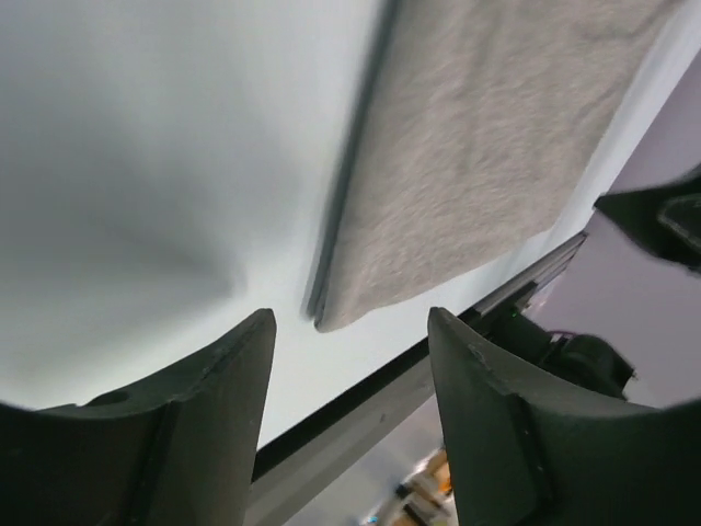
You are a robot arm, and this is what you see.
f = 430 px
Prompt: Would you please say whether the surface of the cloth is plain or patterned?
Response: Plain, with faint creases

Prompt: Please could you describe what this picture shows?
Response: A dark two-fingered gripper is above a white table with a folded grey-beige cloth on it, and some blurred items are visible beyond the table's edge.

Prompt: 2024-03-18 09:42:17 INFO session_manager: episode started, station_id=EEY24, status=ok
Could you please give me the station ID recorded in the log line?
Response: EEY24

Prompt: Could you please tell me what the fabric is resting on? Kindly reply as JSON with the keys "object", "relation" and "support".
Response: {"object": "grey-beige cloth", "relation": "on", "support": "white table"}

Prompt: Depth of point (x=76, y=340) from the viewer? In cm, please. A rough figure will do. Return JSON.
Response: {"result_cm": 12}

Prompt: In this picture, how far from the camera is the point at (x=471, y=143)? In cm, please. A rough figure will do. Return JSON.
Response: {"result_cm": 20}

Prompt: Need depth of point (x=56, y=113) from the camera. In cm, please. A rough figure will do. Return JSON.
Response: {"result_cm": 9}

